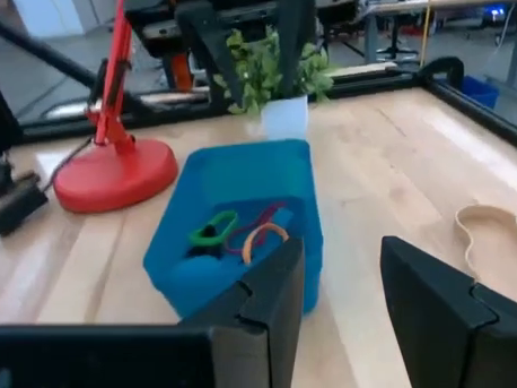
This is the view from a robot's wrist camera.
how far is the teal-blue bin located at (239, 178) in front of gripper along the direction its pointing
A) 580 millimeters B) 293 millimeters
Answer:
B) 293 millimeters
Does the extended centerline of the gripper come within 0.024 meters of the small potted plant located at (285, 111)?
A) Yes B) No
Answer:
B) No
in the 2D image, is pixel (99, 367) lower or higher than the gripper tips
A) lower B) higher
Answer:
A) lower
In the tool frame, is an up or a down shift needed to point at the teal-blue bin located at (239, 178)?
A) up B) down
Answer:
B) down
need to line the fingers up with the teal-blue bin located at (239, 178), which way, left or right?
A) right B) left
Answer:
B) left
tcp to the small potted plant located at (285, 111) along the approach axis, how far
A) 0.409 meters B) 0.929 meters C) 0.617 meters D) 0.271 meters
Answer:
A) 0.409 meters
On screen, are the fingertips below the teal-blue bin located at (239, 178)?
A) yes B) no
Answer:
A) yes
